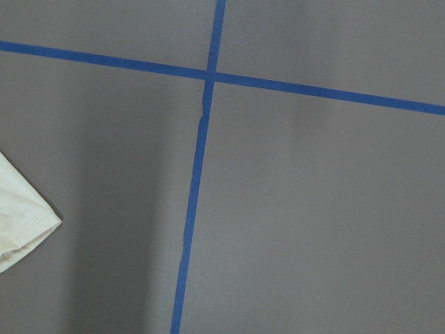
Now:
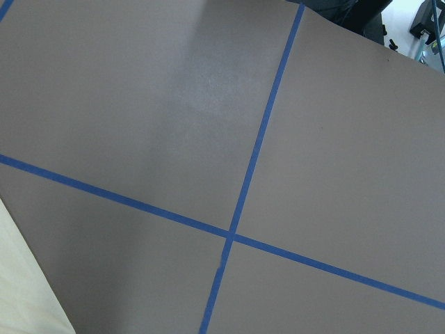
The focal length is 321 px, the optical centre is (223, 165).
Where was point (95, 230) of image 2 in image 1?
[45, 97]
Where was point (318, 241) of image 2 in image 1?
[333, 64]
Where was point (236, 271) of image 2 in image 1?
[225, 119]
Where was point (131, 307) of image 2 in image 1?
[109, 177]
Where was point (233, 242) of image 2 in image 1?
[215, 83]
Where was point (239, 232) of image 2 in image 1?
[220, 70]
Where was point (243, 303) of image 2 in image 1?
[240, 154]
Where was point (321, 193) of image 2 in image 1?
out of view
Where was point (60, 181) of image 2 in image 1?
out of view
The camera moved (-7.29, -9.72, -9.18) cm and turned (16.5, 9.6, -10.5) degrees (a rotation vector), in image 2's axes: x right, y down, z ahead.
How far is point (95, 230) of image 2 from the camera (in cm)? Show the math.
Same point in image 1: (45, 97)
Lens distortion: small
Corrected for the turn = (45, 97) rotated by (-16.5, -9.6, 10.5) degrees = (-16, 149)
Disparity in x = -16 - 95 = -111 px
Pixels from centre = -16 - 223 = -239 px
Depth = (focal length * move right - pixels from centre * move ahead) / disparity = (321 * (-7.29) - (-239) * (-9.18)) / (-111) = (-2340.09 - 2194.02) / (-111) = -4534.11 / (-111) = 40.8 cm
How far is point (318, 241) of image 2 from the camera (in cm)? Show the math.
Same point in image 1: (333, 64)
Lens distortion: small
Corrected for the turn = (333, 64) rotated by (-16.5, -9.6, 10.5) degrees = (280, 176)
Disparity in y = 176 - 241 = -65 px
Pixels from centre = 176 - 165 = 11 px
Depth = (focal length * move down - pixels from centre * move ahead) / disparity = (321 * (-9.72) - 11 * (-9.18)) / (-65) = (-3120.12 - (-100.98)) / (-65) = -3019.14 / (-65) = 46.4 cm
